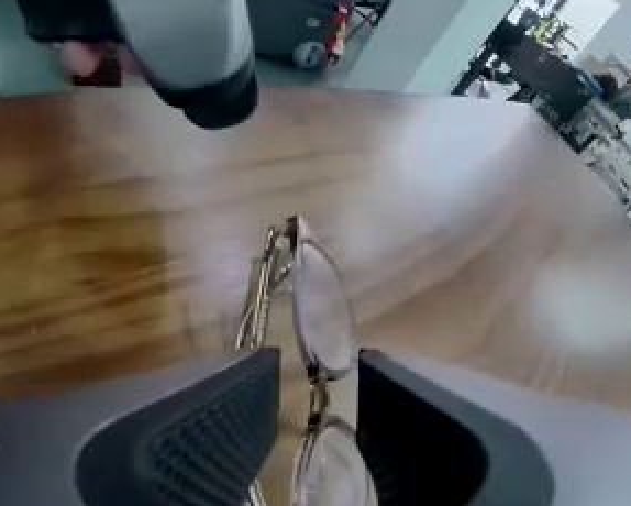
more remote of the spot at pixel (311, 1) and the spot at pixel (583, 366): spot at pixel (311, 1)
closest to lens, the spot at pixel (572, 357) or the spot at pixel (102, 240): spot at pixel (102, 240)
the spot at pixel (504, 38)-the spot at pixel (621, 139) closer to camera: spot at pixel (504, 38)
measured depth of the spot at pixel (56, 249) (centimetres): 12
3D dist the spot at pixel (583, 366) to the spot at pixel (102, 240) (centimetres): 34
